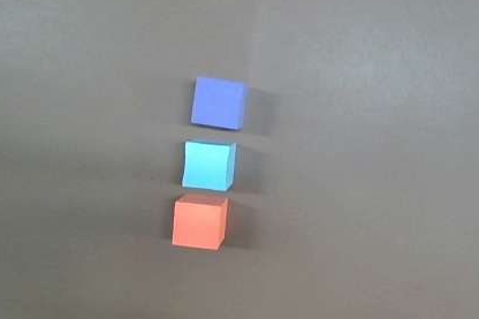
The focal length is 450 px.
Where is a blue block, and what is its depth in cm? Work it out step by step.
Pixel: (220, 98)
Edge pixels: (193, 99), (244, 106)
Apparent size = √((244 - 193)² + (106 - 99)²) = 51 px
True size ≈ 6.6 cm
Depth = focal length · true size / apparent size = 450 · 6.6 / 51 = 58.2 cm
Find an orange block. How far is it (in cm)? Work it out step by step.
Pixel: (199, 215)
Edge pixels: (174, 219), (225, 223)
Apparent size = √((225 - 174)² + (223 - 219)²) = 51 px
True size ≈ 6.8 cm
Depth = focal length · true size / apparent size = 450 · 6.8 / 51 = 60.0 cm
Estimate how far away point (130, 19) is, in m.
0.618
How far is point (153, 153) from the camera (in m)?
0.644
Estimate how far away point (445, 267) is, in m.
0.665
